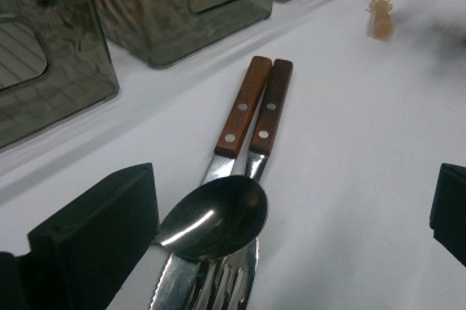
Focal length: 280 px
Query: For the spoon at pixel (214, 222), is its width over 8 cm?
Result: no
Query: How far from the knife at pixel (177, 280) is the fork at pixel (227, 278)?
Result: approximately 2.0 cm
